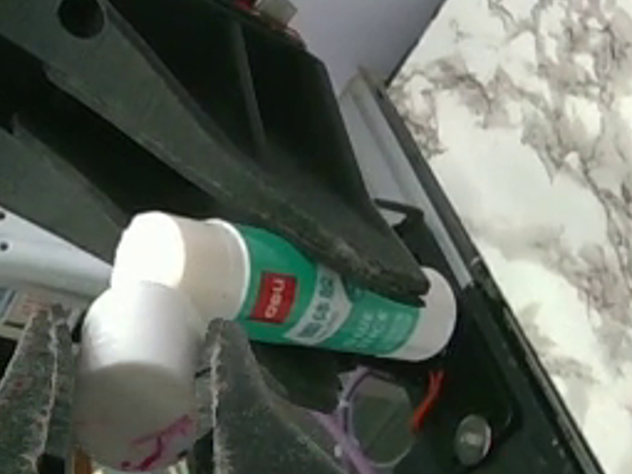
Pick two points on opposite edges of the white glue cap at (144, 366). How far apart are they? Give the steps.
Actual size ≈ 2.7 cm
Edges: (134, 471), (153, 286)
Apparent size = √((153 - 134)² + (471 - 286)²) = 186 px
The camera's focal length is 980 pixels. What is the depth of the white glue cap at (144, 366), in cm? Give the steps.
Depth = focal length × actual size / apparent size = 980 × 2.7 / 186 = 14.2 cm
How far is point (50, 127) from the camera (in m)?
0.197
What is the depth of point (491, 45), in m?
0.700
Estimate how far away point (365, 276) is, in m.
0.168
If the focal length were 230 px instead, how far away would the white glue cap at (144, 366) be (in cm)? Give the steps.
Depth = focal length × actual size / apparent size = 230 × 2.7 / 186 = 3.3 cm
